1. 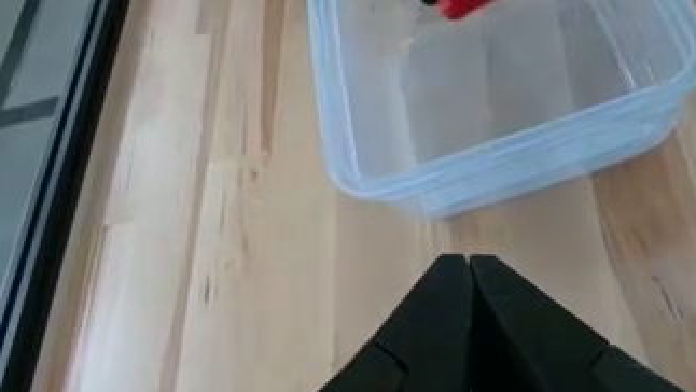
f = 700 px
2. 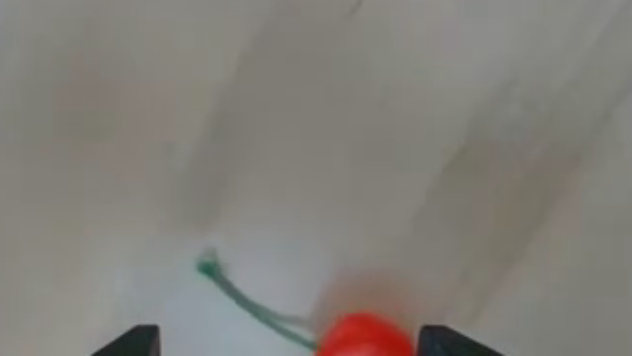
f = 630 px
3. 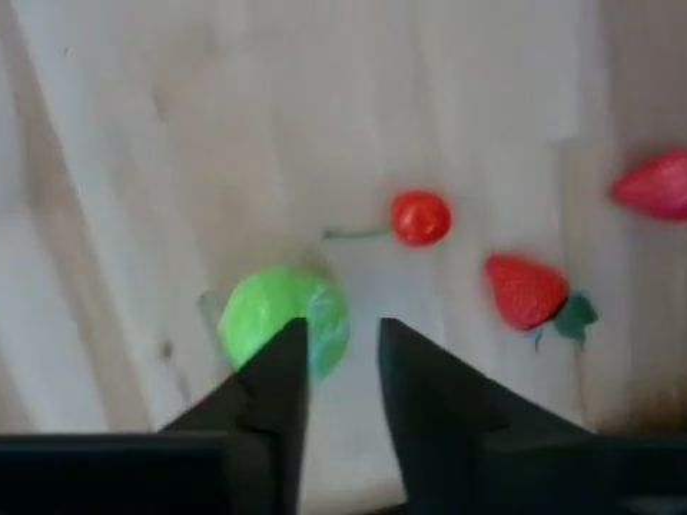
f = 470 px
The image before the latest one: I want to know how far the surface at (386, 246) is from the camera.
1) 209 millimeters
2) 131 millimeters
2
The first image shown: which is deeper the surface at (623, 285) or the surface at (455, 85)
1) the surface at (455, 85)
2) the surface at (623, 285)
1
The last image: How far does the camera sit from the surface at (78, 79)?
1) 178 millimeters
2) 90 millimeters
1
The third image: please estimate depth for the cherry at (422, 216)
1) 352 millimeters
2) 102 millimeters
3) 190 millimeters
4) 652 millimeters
3
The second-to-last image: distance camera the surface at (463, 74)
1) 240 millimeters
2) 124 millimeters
2
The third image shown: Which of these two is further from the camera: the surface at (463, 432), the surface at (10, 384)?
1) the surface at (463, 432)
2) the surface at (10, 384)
2
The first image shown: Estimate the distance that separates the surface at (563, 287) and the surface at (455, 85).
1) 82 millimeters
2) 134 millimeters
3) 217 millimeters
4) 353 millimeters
2
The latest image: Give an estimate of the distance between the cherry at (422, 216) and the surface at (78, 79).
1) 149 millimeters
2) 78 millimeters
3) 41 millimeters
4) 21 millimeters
1
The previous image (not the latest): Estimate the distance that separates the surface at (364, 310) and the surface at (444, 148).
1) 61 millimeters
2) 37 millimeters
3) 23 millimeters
2
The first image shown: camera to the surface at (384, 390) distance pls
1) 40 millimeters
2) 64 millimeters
2
